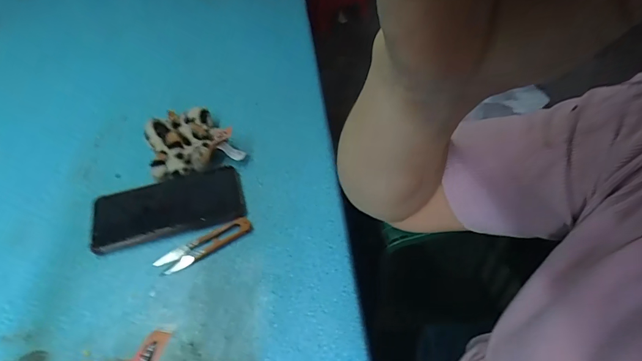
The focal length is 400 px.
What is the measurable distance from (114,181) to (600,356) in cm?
50.7

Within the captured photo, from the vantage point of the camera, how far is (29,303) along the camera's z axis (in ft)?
1.31

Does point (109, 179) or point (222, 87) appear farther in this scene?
point (222, 87)

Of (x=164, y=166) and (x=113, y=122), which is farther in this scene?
(x=113, y=122)

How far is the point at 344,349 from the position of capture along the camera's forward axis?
0.36 meters

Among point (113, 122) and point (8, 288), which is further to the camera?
point (113, 122)

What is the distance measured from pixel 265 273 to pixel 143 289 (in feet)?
0.40

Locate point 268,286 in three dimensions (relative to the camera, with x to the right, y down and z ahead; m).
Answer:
(-0.052, 0.106, 0.400)

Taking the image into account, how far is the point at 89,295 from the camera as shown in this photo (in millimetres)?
401

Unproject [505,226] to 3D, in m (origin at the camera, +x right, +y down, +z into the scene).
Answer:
(0.130, 0.032, 0.282)

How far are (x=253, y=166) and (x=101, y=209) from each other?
0.18 m

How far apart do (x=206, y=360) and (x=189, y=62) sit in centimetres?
60.7

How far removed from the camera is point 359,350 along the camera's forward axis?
1.171ft

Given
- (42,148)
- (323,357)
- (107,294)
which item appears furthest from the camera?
(42,148)

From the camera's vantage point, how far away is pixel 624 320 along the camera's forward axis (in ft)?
0.69

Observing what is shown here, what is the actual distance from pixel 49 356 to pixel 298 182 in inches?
11.88

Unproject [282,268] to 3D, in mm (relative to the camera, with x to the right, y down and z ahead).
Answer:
(-40, 92, 415)

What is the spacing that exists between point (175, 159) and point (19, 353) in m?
0.25

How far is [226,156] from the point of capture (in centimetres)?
50.0

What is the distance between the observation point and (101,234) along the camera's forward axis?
0.44 m

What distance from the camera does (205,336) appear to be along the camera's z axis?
0.37m

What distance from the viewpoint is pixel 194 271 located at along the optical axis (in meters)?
0.41

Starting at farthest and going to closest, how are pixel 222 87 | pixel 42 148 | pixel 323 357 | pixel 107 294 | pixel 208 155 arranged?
pixel 222 87 → pixel 42 148 → pixel 208 155 → pixel 107 294 → pixel 323 357
